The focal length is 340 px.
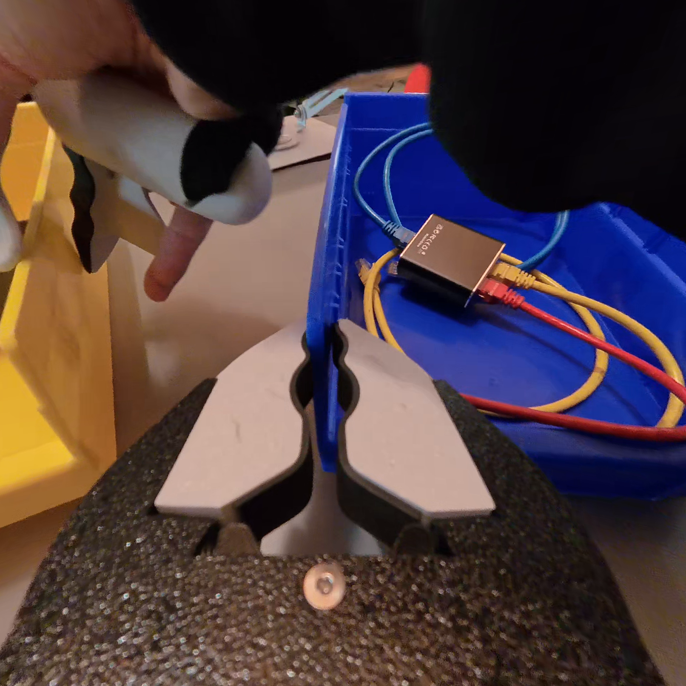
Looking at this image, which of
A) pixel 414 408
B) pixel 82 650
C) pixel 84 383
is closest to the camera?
pixel 82 650

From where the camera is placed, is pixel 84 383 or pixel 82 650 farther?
pixel 84 383

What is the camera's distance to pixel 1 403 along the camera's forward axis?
0.626ft

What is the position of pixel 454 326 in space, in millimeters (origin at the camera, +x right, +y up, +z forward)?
(76, 11, 240)

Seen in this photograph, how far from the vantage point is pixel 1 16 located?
0.079m

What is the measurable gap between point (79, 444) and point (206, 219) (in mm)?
102

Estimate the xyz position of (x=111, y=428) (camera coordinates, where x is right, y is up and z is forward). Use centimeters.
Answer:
(-11.5, -4.2, 16.4)

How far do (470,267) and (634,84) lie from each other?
0.644 ft

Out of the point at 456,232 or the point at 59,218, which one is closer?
the point at 59,218

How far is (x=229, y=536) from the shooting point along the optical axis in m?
0.056

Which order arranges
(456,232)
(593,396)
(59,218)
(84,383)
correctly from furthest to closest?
(456,232)
(593,396)
(59,218)
(84,383)

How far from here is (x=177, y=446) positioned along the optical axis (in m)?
0.072

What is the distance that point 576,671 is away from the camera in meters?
0.042

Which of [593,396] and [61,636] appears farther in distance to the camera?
[593,396]

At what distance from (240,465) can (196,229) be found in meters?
0.116

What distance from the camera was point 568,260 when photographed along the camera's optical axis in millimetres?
285

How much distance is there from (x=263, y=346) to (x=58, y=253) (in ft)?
0.396

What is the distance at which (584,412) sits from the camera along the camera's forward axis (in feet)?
0.641

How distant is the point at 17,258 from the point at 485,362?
0.769 feet

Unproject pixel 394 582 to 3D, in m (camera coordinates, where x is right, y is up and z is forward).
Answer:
(0.007, -0.034, 0.049)

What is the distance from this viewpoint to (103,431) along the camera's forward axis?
5.96 inches

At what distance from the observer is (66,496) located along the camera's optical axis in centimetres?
13.5
